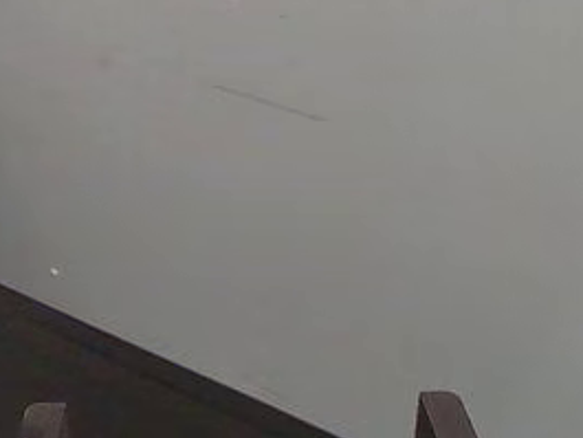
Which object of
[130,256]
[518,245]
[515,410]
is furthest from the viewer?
[130,256]

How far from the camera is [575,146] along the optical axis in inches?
26.27

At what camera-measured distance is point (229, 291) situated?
84.1 cm

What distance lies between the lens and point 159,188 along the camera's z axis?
2.652ft

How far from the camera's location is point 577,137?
2.175 ft

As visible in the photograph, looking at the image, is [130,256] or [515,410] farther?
[130,256]

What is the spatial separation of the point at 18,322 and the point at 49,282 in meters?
0.52

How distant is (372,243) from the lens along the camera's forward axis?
2.511ft

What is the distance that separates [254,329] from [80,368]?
466 mm

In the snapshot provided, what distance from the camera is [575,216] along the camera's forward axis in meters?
0.69

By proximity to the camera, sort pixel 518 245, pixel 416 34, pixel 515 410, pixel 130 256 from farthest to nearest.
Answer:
pixel 130 256
pixel 515 410
pixel 518 245
pixel 416 34

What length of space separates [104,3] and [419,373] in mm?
436

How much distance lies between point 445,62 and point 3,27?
0.40m

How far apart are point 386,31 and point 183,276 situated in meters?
0.32

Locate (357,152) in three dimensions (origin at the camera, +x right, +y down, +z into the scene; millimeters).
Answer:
(54, -56, 727)

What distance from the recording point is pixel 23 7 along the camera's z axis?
2.486ft

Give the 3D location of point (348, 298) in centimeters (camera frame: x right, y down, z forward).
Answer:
(5.0, 6.9, 80.2)

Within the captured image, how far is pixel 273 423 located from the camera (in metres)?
0.40

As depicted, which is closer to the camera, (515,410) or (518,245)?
(518,245)

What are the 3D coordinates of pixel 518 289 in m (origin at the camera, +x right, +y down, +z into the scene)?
(0.184, 0.056, 0.743)

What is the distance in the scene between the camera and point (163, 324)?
89.0 centimetres

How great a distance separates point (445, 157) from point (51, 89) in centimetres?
36.5
